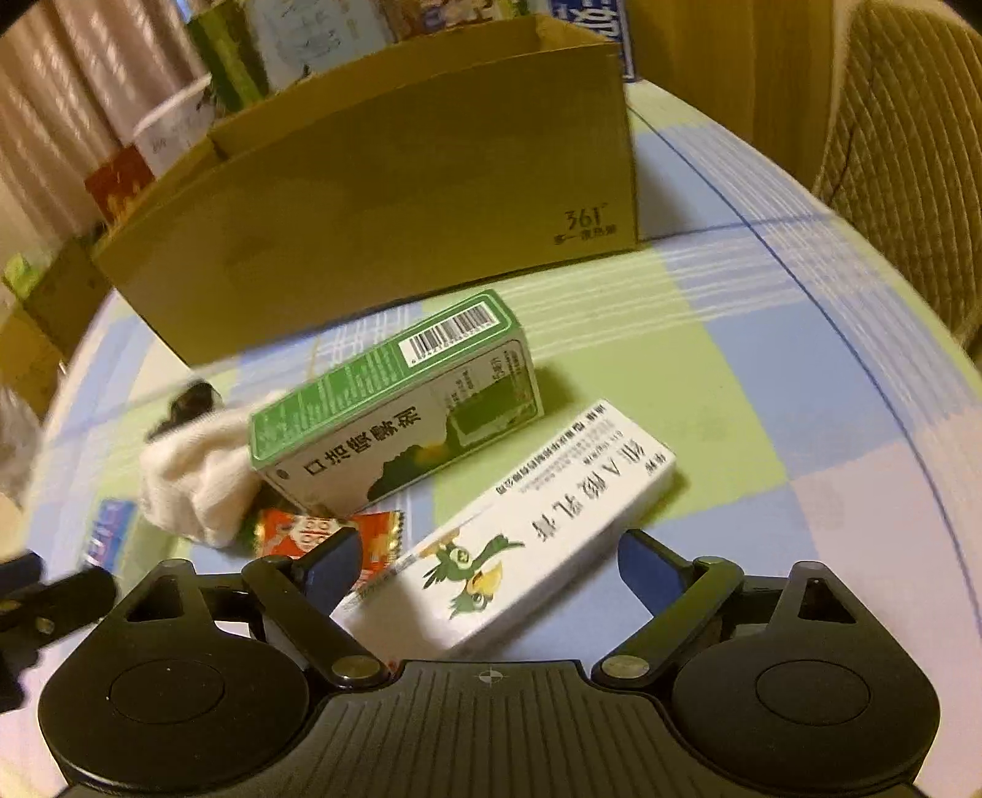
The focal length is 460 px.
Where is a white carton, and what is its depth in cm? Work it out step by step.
Position in the image: (521, 533)
Opposite edges: (475, 499), (550, 595)
Apparent span = √((550 - 475)² + (595 - 499)²) = 122 px
Physical span ≈ 4.2 cm
Depth = focal length · physical span / apparent span = 460 · 4.2 / 122 = 15.8 cm
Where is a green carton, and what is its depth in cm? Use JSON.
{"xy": [393, 399], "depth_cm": 16.4}
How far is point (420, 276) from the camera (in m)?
0.261
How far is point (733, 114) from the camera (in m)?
0.566
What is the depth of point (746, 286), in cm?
22.1
